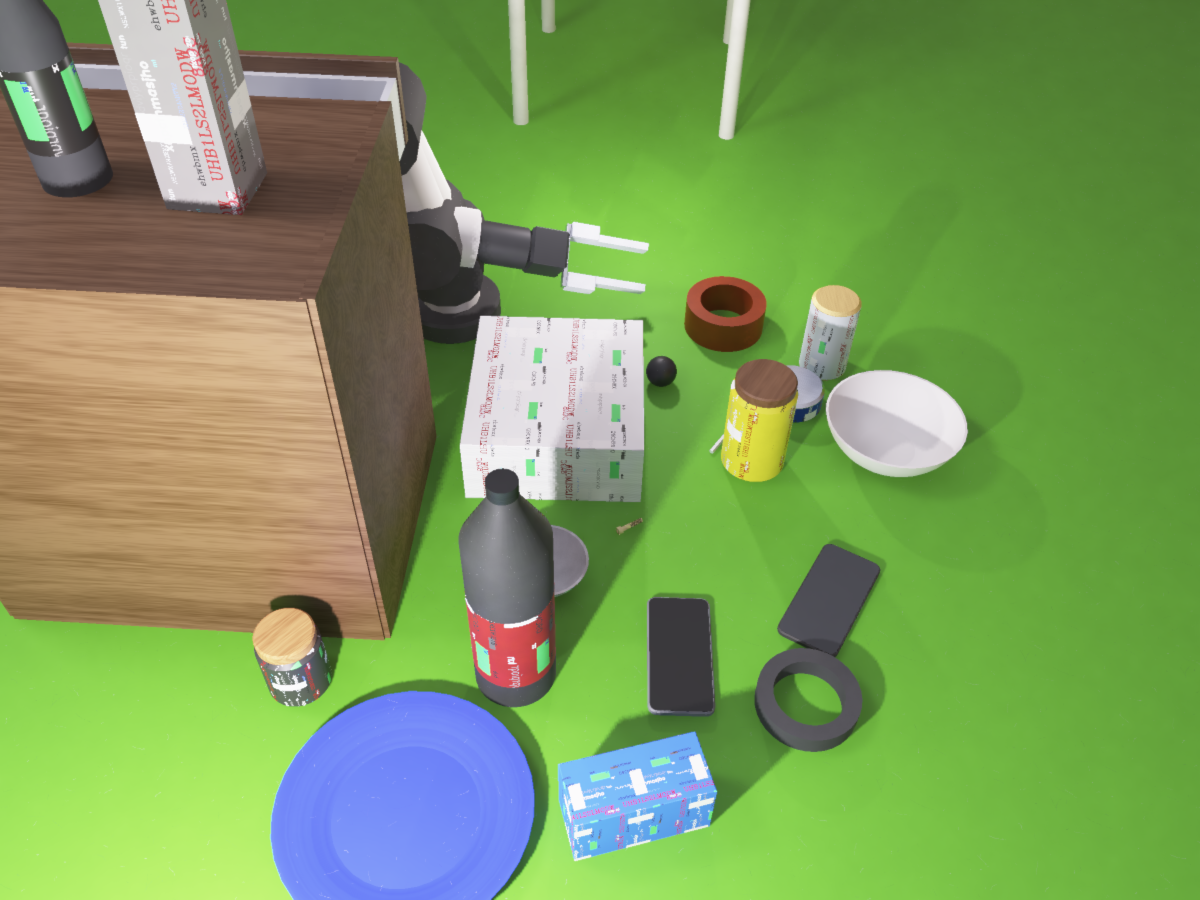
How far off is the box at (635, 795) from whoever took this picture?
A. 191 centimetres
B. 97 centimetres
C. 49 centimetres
B
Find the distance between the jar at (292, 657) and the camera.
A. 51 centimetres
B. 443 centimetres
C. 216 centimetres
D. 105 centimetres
D
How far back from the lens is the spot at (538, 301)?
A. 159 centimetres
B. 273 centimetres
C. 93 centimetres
A
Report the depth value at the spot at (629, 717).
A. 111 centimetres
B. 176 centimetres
A
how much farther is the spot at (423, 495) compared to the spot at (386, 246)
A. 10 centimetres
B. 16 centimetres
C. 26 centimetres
C
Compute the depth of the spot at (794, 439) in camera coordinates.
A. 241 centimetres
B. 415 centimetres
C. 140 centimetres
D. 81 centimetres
C
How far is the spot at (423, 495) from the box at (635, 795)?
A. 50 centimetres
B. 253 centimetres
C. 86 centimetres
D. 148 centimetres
A
